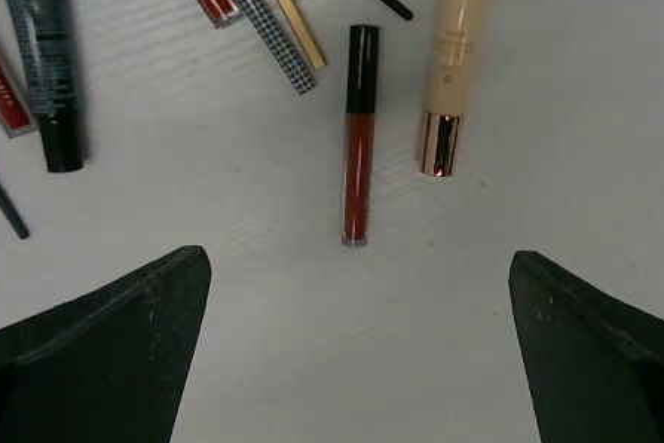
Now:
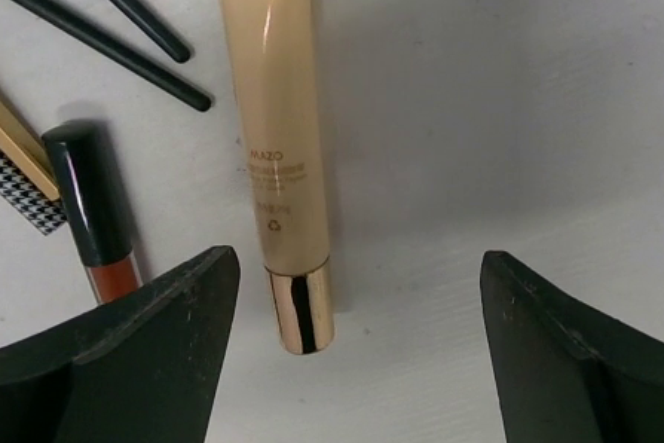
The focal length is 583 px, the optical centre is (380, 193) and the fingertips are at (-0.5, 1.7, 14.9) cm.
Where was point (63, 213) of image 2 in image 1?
[314, 81]
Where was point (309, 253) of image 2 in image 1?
[460, 106]
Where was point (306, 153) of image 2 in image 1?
[474, 38]
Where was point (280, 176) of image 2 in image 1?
[462, 47]
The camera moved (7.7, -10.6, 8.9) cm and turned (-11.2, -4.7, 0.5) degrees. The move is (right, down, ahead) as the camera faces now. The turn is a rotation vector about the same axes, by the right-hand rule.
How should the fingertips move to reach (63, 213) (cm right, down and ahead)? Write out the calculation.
In image 1: (314, 81)
Lens distortion: small
With the camera's turn undone = (314, 81) rotated by (11.2, 4.7, -0.5) degrees = (358, -42)
Parallax in x = 358 - 63 = 295 px
Pixels from centre = 358 - 380 = -22 px
Depth = (focal length × move right - pixels from centre × move ahead) / parallax = (583 × 7.7 - (-22) × 8.9) / 295 = (4489.1 - (-195.8)) / 295 = 4684.9 / 295 = 15.9 cm
Right of the camera ≈ -8.8 cm
Down from the camera ≈ 0.5 cm
From the fingertips = (right, down, depth) - fingertips = (-8.8, 0.5, 15.9) - (-0.5, 1.7, 14.9) = (-8.3, -1.2, 1.0) cm
Between the fingers? no
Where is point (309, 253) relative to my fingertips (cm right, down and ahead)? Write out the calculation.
In image 1: (460, 106)
Lens distortion: small
With the camera's turn undone = (460, 106) rotated by (11.2, 4.7, -0.5) degrees = (514, -19)
Parallax in y = -19 - 253 = -272 px
Pixels from centre = -19 - 193 = -212 px
Depth = (focal length × move down - pixels from centre × move ahead) / parallax = (583 × (-10.6) - (-212) × 8.9) / (-272) = (-6179.8 - (-1886.8)) / (-272) = -4293 / (-272) = 15.8 cm
Right of the camera = (x - centre x) × depth / focal length = (309 - 380) × 15.8 / 583 = -1.9 cm
Down from the camera = (y - centre y) × depth / focal length = (253 - 193) × 15.8 / 583 = 1.6 cm
From the fingertips = (right, down, depth) - fingertips = (-1.9, 1.6, 15.8) - (-0.5, 1.7, 14.9) = (-1.4, -0.1, 0.9) cm
Between the fingers? maybe
